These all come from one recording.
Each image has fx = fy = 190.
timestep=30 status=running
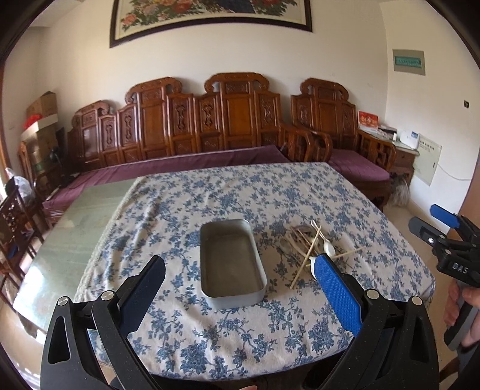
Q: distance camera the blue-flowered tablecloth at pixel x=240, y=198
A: 64.2 centimetres
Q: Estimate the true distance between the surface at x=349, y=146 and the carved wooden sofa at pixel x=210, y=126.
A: 130.6 centimetres
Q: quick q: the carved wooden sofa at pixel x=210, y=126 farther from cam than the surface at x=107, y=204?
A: yes
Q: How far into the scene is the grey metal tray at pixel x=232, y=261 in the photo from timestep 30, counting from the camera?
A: 41.8 centimetres
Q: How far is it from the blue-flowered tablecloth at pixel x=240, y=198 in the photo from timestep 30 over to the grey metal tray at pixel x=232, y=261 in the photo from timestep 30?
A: 27.2 centimetres
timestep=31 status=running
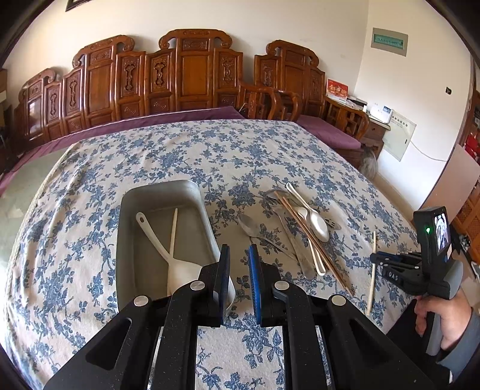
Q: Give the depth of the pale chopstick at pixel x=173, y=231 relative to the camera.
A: 26.9 centimetres
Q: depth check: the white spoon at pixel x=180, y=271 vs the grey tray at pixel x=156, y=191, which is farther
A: the grey tray
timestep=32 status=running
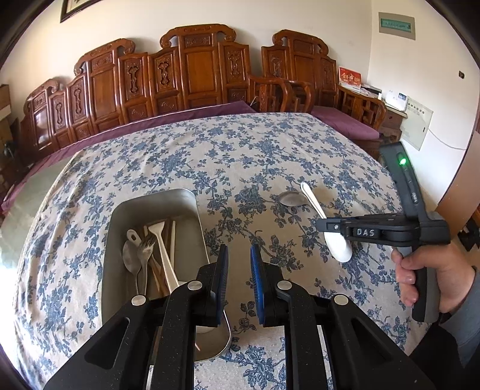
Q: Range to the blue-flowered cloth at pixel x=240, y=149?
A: 43.2 centimetres
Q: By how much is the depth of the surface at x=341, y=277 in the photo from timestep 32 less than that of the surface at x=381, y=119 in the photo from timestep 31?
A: 105.3 centimetres
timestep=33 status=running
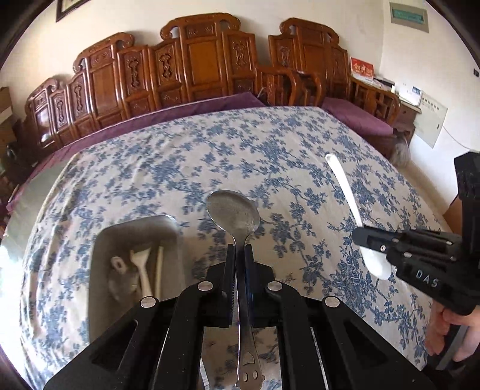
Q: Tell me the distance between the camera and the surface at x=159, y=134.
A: 47.7 centimetres
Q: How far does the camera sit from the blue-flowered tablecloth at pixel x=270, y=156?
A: 37.3 centimetres
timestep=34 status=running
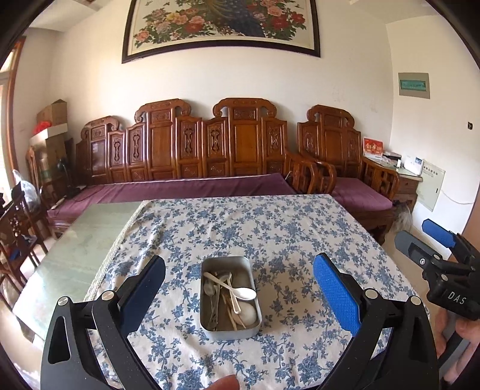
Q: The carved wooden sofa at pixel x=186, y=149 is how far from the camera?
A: 142.4 centimetres
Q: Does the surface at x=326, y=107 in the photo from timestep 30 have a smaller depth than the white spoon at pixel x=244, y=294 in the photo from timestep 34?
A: no
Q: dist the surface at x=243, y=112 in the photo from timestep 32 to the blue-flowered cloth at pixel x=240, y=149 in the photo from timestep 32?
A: 68.3 centimetres
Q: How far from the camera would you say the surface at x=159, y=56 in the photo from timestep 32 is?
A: 84.9 centimetres
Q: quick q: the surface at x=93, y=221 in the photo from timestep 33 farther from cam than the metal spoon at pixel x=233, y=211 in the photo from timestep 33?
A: yes
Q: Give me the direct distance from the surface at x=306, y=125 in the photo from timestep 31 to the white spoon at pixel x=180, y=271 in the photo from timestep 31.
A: 115.4 centimetres
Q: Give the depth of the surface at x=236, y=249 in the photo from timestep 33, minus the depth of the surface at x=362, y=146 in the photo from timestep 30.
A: -126.6 centimetres
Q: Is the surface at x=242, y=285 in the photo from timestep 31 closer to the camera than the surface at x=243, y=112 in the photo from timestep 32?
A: yes
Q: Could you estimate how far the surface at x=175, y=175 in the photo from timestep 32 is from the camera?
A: 35.0 centimetres
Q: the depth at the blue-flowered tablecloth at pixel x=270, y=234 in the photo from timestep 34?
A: 63.8 centimetres
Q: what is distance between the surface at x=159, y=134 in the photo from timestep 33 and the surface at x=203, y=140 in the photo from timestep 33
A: 16.0 centimetres
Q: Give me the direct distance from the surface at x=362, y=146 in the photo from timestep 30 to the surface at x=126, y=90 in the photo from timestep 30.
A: 220.6 centimetres
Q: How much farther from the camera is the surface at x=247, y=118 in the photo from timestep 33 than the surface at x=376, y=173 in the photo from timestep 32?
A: 13.3 centimetres
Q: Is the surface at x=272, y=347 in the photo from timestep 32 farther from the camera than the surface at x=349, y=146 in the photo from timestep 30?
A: no
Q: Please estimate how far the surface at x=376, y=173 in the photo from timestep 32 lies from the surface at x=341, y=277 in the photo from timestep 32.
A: 34.1 centimetres
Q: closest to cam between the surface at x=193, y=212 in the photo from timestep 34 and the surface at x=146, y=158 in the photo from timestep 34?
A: the surface at x=193, y=212 in the photo from timestep 34
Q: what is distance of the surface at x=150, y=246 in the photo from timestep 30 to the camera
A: 45.6 centimetres
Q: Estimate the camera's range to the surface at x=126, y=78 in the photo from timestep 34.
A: 114.8 centimetres
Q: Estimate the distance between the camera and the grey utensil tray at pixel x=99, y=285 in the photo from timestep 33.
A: 15.9 centimetres
